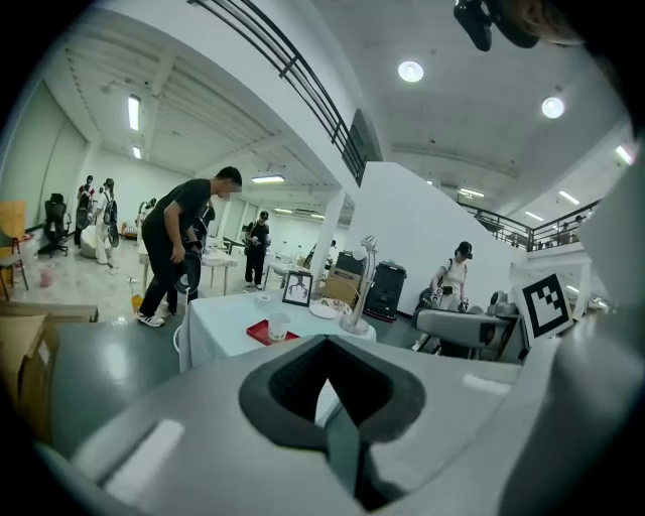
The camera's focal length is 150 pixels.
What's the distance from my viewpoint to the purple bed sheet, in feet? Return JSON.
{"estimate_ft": null}
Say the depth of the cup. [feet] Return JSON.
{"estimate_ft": 1.4}
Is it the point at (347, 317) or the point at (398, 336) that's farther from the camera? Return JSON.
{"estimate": "point at (398, 336)"}
